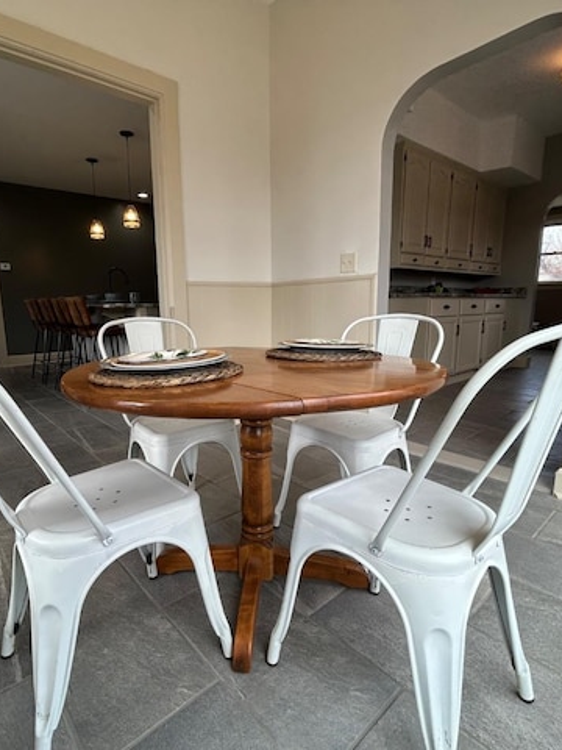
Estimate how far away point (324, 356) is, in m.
1.269
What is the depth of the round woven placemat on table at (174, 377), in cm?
95.8
